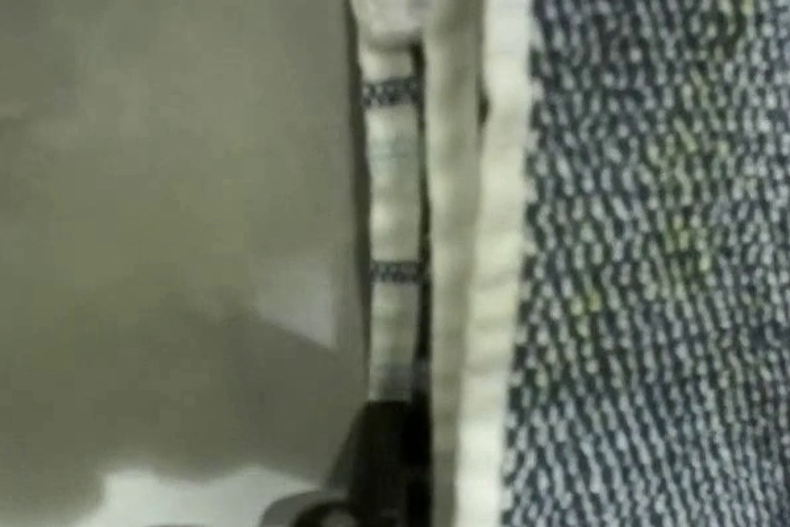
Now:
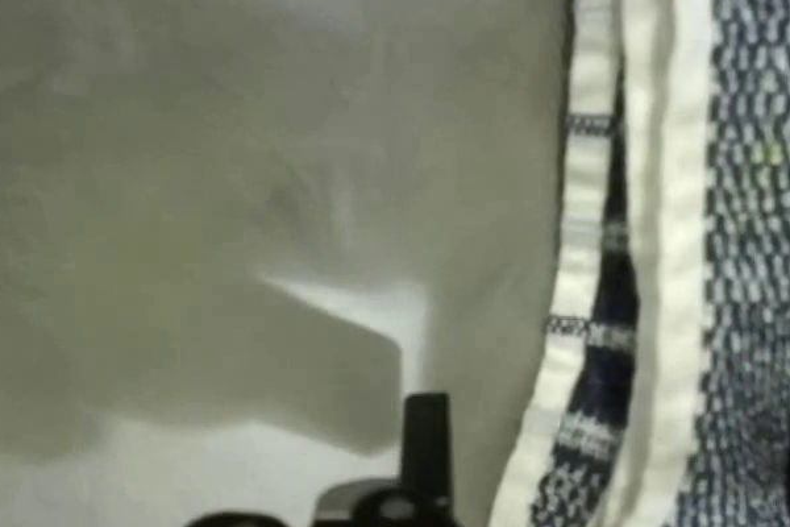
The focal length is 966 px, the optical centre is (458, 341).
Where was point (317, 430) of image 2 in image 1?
out of view
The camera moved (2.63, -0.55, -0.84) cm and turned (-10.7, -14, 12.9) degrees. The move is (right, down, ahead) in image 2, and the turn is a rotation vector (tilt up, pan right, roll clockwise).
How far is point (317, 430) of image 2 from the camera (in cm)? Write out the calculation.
Same point in image 1: out of view, so can't triangulate
Depth by eye ≈ 16.8 cm
